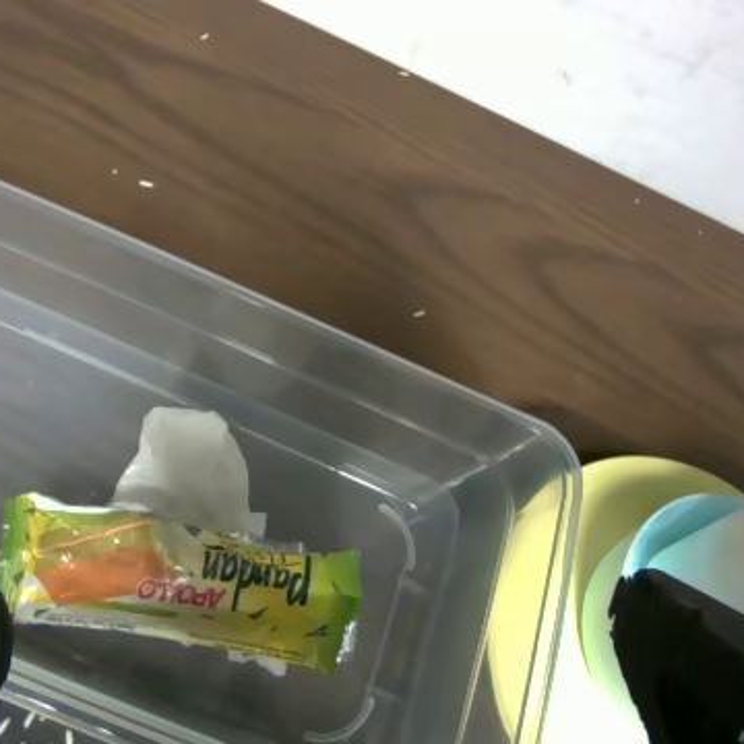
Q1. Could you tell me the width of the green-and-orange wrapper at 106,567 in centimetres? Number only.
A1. 3.9

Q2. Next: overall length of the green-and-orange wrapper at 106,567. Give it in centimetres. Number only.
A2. 13.1

